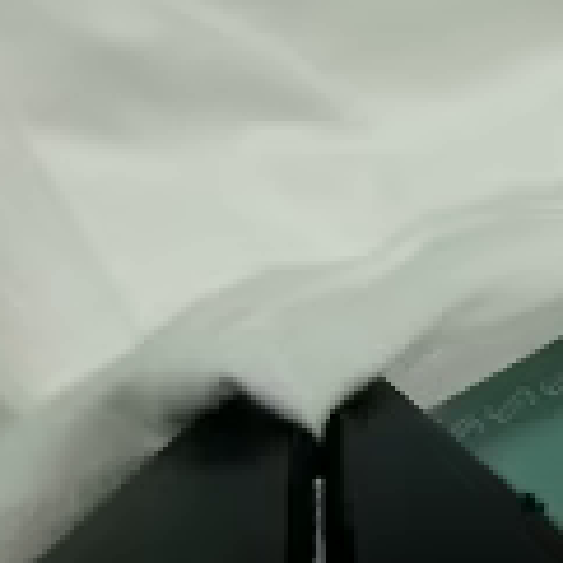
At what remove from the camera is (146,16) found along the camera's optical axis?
0.880ft

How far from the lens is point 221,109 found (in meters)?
0.28

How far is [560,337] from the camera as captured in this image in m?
0.42

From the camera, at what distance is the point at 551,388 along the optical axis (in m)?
0.43

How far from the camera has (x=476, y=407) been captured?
0.39 meters

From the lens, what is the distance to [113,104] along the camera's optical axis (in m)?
0.27

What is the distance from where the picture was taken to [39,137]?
0.26 meters

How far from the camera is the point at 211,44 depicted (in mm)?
279

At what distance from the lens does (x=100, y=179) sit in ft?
0.87

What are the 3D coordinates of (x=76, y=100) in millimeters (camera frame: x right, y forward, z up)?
(-48, 261, 42)
